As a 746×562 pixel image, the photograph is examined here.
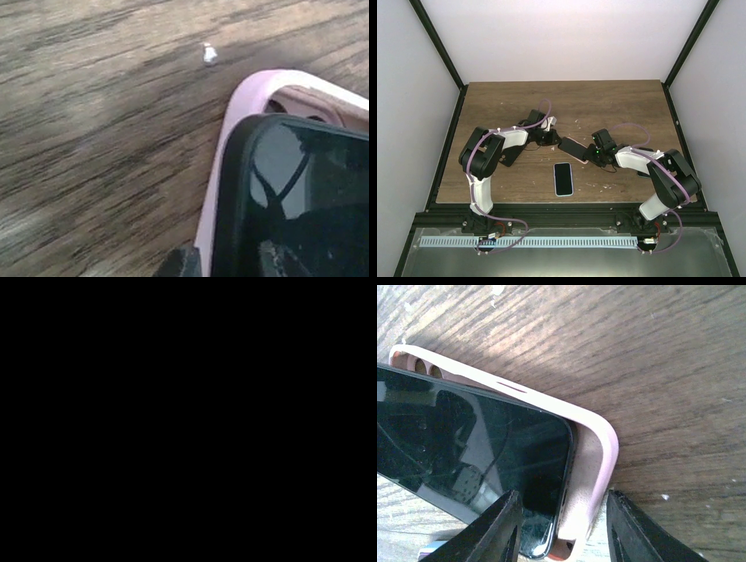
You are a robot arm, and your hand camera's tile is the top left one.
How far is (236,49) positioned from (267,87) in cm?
1.3

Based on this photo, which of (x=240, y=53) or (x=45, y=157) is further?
(x=240, y=53)

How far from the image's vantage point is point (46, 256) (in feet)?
0.33

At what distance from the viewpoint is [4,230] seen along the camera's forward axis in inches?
3.77

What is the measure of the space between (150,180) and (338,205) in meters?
0.04

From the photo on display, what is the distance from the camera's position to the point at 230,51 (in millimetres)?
123

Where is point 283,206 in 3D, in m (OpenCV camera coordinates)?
(0.021, 0.014, 0.103)

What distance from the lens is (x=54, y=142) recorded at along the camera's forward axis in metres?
0.10

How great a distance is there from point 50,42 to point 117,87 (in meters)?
0.02

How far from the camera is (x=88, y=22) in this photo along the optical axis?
101 mm

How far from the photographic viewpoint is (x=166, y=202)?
115 mm

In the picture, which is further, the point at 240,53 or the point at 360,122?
the point at 360,122

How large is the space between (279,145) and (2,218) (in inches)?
2.17

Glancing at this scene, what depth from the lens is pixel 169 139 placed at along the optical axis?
0.11 meters

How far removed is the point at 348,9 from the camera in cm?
14.8

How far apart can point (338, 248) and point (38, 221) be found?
0.07m

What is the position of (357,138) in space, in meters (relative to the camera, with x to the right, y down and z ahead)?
(0.042, 0.000, 0.116)

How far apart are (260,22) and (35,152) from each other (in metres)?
0.07

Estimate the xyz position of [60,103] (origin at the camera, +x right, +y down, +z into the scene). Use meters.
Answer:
(-0.024, -0.007, 0.099)

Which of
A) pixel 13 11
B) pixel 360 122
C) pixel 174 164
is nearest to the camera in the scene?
pixel 13 11

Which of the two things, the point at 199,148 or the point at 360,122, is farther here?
the point at 360,122

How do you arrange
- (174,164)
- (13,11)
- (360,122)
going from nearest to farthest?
(13,11) < (174,164) < (360,122)

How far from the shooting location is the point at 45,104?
9.8 centimetres
